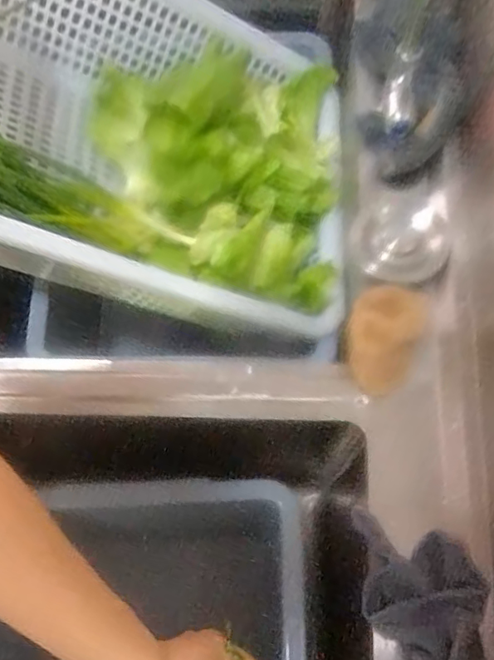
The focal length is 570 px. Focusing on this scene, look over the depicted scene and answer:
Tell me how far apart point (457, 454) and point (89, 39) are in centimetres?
59.1

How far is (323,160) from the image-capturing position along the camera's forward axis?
70.9 cm

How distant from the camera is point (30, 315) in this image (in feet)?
1.960

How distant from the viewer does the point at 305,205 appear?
0.679m

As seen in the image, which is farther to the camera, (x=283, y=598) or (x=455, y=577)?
(x=283, y=598)

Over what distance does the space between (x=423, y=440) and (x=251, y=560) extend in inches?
7.56

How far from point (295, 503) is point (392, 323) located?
17.6 cm

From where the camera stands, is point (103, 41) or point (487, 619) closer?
point (487, 619)

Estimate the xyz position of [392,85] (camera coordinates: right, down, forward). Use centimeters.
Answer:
(12.6, -19.8, 58.2)

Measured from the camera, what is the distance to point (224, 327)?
24.13 inches

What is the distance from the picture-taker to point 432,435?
0.469 m

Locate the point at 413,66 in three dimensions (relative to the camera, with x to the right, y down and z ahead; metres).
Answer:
(0.144, -0.212, 0.583)

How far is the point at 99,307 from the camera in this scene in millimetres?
610

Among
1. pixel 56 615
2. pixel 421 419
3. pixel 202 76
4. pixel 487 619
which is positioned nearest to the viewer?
pixel 56 615

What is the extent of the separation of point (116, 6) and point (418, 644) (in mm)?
689

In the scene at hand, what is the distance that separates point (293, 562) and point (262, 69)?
0.565 metres

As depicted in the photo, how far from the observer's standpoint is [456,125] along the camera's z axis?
56.8cm

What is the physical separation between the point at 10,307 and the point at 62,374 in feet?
0.443

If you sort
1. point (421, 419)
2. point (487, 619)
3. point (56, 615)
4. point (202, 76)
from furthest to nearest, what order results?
point (202, 76), point (421, 419), point (487, 619), point (56, 615)

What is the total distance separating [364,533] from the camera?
1.399 feet

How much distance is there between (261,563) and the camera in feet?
1.639

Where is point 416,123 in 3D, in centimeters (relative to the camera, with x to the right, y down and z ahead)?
(15.0, -16.8, 58.4)

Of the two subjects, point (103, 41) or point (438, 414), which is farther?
point (103, 41)
